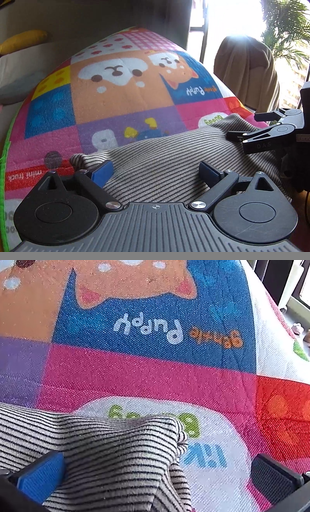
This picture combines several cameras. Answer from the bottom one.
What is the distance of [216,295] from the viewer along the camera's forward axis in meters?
0.289

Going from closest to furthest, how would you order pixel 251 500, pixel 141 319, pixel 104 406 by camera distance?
pixel 251 500
pixel 104 406
pixel 141 319

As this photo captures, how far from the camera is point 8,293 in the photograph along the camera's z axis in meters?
0.242

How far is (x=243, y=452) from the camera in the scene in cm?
21.9

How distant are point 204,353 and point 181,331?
0.030 m

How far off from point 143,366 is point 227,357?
8.2cm

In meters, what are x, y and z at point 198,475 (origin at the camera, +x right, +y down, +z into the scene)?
(0.030, 0.063, 0.192)

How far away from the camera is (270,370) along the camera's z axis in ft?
0.892

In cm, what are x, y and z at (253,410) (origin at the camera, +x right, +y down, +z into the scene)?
(9.2, 2.3, 25.6)

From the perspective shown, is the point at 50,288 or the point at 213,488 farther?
the point at 50,288

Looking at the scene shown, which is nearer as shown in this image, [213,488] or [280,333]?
[213,488]

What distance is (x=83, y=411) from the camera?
0.218 metres

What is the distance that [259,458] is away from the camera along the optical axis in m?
0.122

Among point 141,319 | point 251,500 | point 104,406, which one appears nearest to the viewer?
point 251,500

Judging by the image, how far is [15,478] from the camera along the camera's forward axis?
0.092 metres

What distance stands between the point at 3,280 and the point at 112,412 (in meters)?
0.176

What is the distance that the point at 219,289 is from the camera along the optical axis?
0.960 ft

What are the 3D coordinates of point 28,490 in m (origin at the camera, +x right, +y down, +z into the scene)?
(-0.047, 0.039, 0.093)

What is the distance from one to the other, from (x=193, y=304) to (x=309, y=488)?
9.15 inches

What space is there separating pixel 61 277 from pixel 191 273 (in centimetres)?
13.9

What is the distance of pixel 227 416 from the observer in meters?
0.247

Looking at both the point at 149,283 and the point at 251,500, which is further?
the point at 149,283
